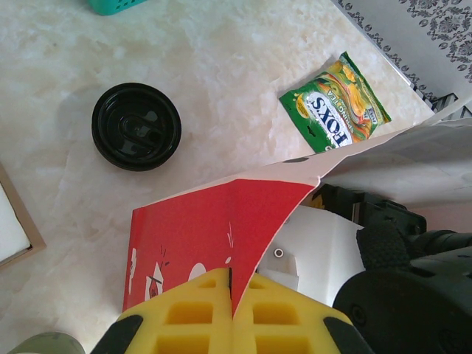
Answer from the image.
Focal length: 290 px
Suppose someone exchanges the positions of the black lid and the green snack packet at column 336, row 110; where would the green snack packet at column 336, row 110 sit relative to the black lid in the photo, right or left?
left
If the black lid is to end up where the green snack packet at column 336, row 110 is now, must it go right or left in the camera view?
right
